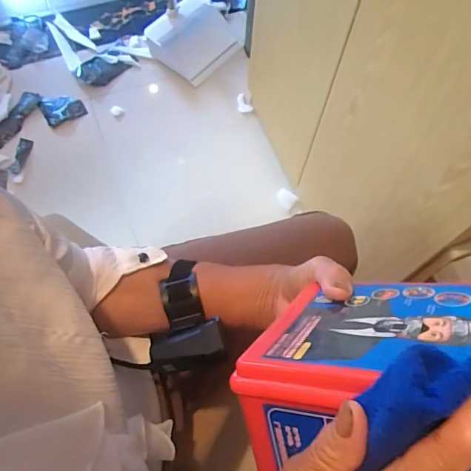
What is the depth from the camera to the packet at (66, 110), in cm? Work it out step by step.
Edge pixels: (43, 115), (80, 100)
Physical size across the view: about 12.0 cm
Size in the image = sqrt((80 - 43)^2 + (115 - 100)^2) = 40 px
Focal length: about 440 px
Depth = focal length * physical size / size in the image = 440 * 12.0 / 40 = 132.0 cm
